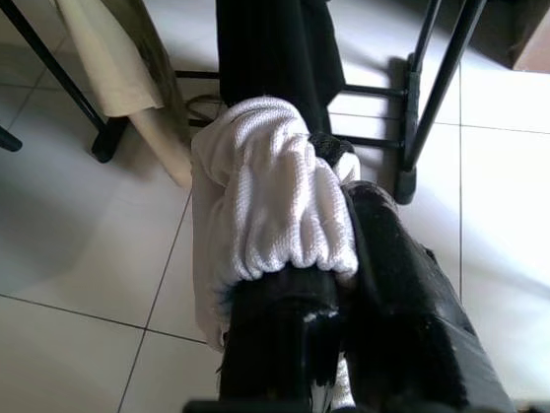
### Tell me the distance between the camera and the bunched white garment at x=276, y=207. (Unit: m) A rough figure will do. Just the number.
0.07

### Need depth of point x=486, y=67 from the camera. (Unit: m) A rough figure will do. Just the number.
1.06

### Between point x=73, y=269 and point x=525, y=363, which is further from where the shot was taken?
point x=73, y=269

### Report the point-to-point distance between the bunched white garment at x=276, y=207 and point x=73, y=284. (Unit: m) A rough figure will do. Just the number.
0.89

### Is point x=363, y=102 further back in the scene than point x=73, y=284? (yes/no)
yes

